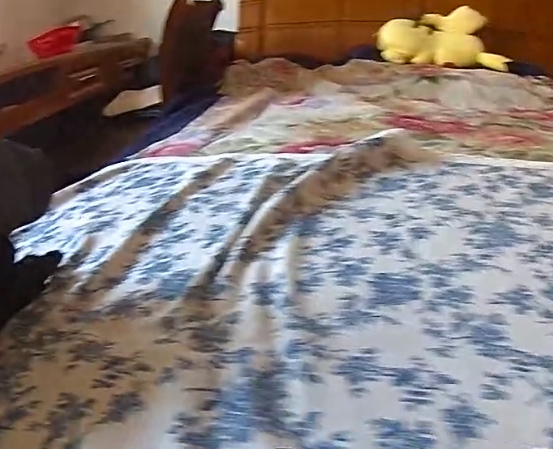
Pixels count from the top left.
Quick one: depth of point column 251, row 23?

around 197.3 cm

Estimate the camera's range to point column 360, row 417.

around 28.2 cm

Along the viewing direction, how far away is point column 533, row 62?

around 179.4 cm

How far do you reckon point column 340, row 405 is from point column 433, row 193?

around 44.4 cm

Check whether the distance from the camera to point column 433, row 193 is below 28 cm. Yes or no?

no

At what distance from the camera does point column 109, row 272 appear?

around 51.1 cm

